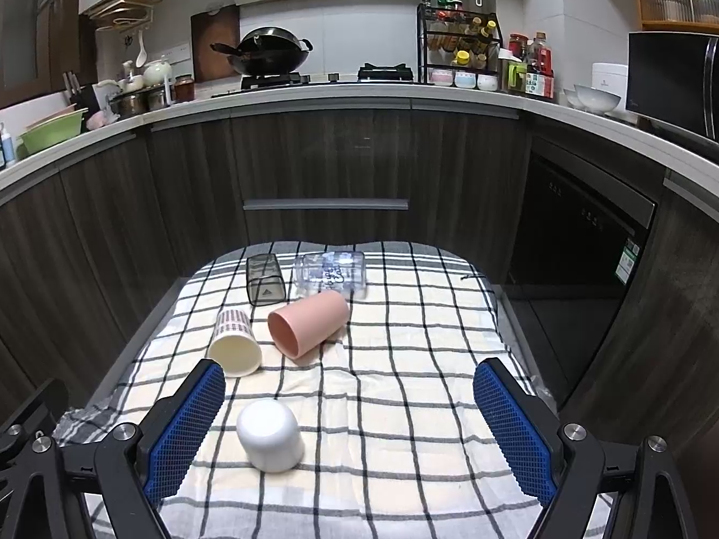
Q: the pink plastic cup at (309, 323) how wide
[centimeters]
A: 6.9 centimeters
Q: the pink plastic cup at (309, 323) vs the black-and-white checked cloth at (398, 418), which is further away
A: the pink plastic cup
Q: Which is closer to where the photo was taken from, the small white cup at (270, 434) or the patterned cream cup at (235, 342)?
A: the small white cup
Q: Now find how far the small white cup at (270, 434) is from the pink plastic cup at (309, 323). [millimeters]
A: 181 millimeters
